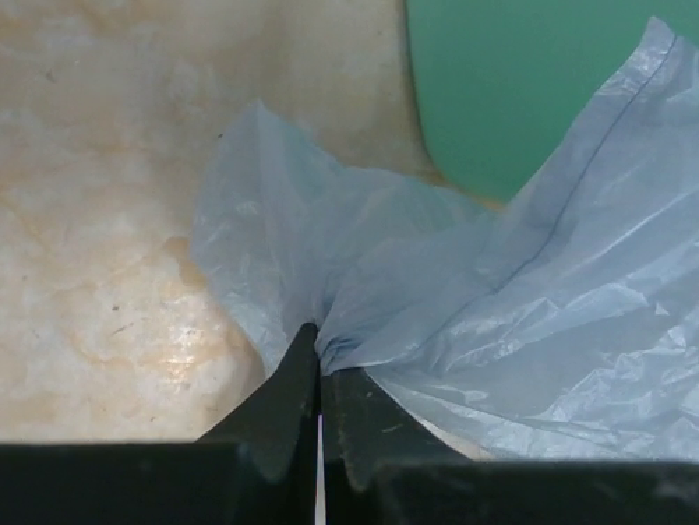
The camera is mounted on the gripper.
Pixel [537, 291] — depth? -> About 16.8cm.
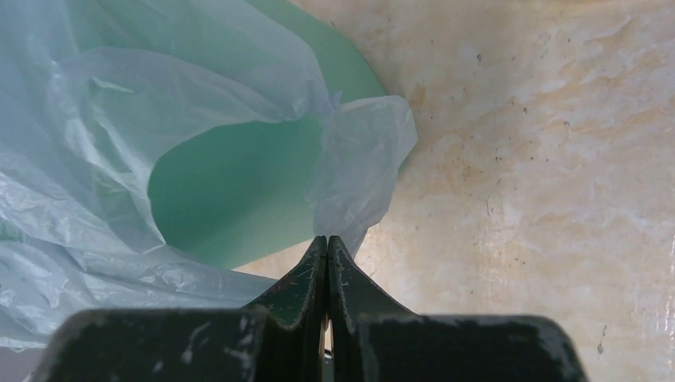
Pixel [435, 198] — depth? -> About 30.8cm.
